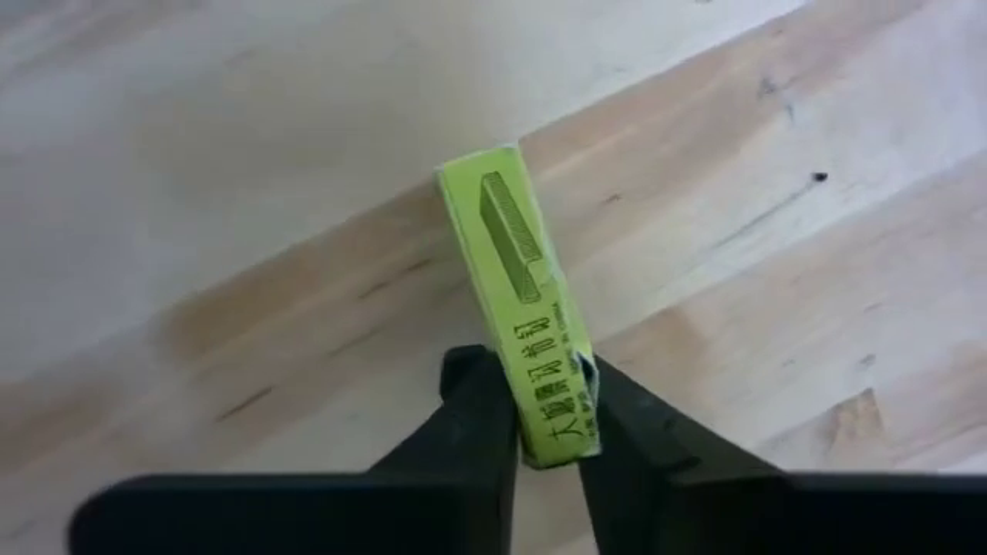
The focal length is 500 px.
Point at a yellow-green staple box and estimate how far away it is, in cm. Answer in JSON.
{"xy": [522, 309], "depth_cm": 7.7}
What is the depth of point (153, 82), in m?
0.088
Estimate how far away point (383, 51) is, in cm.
9.2
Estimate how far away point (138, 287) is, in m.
0.096
